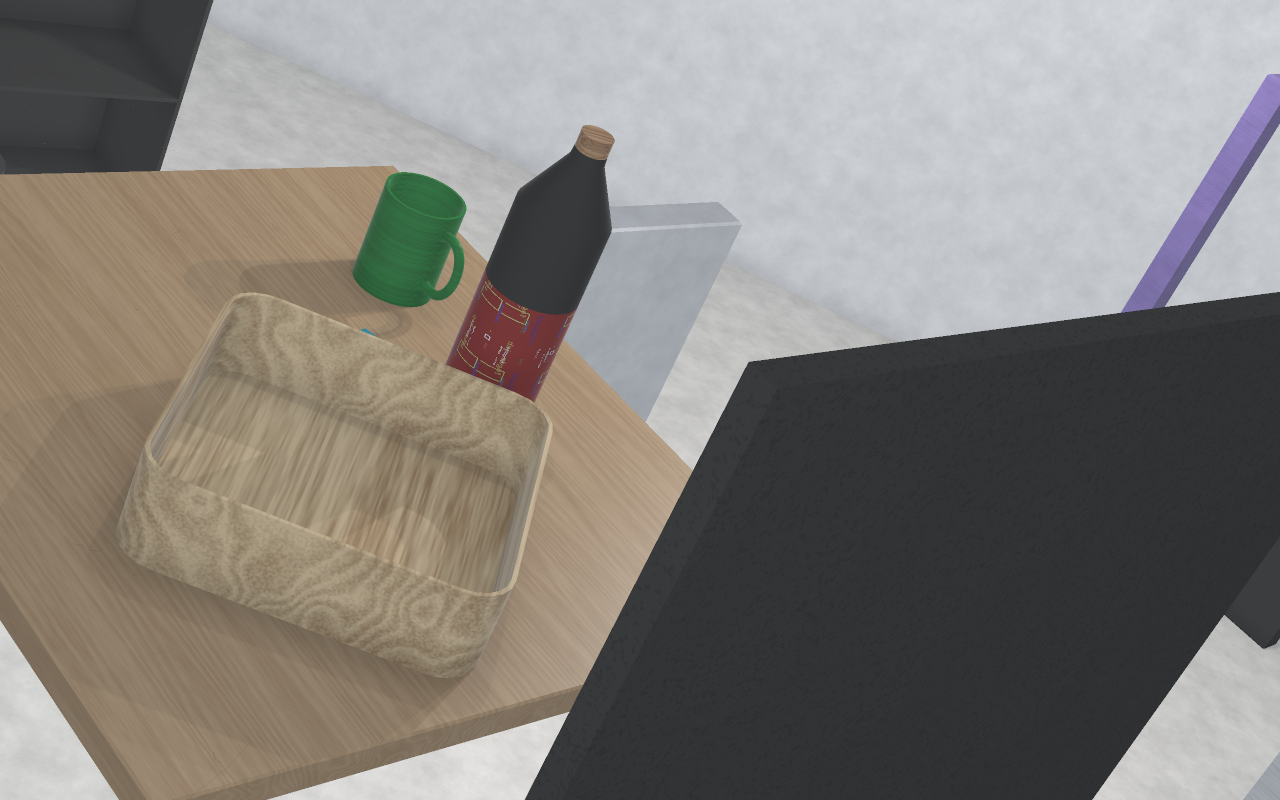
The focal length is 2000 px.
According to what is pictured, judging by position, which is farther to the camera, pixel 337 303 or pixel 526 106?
pixel 526 106

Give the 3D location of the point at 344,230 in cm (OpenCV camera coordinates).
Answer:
(-30.0, -17.2, 203.5)

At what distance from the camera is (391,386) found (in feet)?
5.73

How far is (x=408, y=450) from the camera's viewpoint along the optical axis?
1756mm

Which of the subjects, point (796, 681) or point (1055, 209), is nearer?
point (796, 681)

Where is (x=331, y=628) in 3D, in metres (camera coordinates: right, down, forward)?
(-0.233, 0.173, 1.513)

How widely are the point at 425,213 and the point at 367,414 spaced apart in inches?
11.84

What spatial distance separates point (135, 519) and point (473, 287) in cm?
62.6

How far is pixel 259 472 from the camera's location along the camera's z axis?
1646 millimetres

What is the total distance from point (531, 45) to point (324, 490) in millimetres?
2853

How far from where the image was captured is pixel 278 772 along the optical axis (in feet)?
4.54

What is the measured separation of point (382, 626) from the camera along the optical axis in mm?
1508

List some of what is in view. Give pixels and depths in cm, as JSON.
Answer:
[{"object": "mug", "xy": [411, 241], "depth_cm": 191.7}]

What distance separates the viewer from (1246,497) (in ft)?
4.61

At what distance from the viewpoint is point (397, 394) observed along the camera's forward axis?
1.75m

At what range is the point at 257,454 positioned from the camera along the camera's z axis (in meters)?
1.67

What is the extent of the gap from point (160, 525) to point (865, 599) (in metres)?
0.61

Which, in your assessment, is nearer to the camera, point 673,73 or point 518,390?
point 518,390
